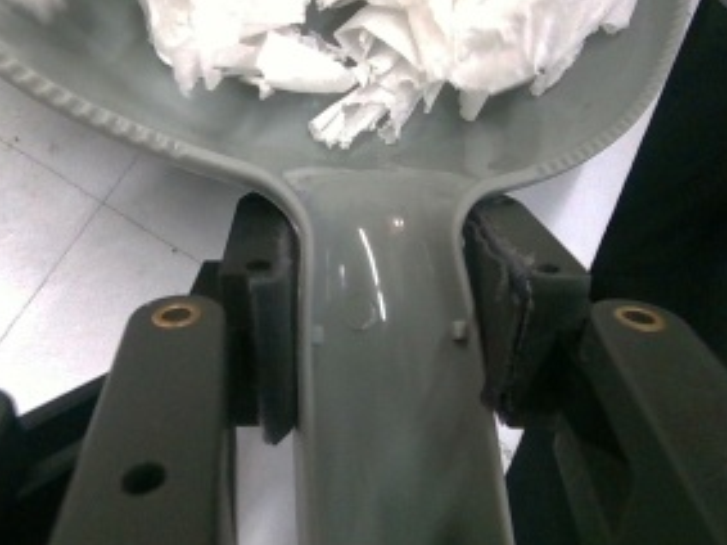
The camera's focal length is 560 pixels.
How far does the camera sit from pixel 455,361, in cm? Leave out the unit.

8.5

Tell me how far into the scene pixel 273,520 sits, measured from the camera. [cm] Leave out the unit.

10.9

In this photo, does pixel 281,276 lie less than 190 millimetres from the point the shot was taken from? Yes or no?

yes

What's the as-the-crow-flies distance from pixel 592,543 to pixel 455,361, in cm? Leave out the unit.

2.9

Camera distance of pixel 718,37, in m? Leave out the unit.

0.325

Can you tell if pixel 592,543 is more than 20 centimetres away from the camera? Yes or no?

no

